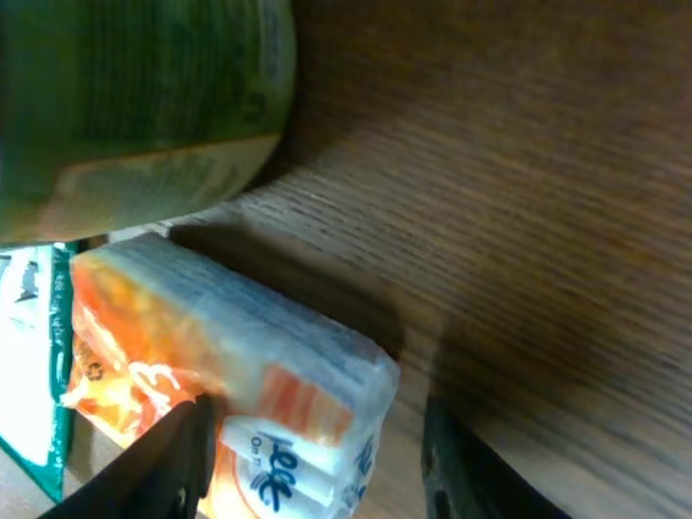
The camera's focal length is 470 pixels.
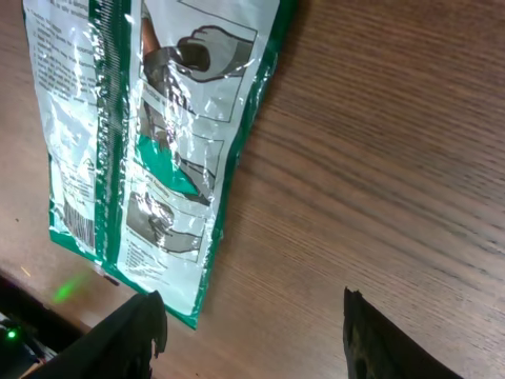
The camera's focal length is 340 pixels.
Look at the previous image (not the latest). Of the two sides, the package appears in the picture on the left.
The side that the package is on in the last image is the left.
